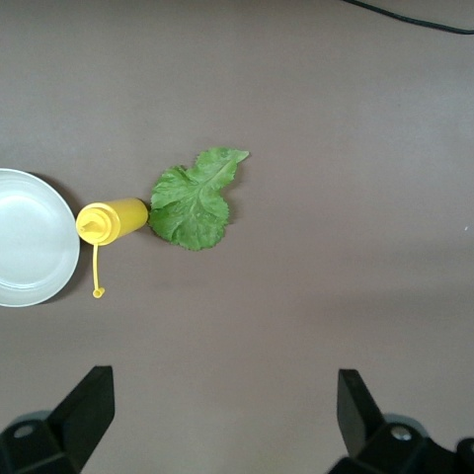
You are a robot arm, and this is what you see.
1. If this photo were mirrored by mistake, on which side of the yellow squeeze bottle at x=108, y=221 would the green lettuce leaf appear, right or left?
left
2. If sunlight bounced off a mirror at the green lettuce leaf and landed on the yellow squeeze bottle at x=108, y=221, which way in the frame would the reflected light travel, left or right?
left
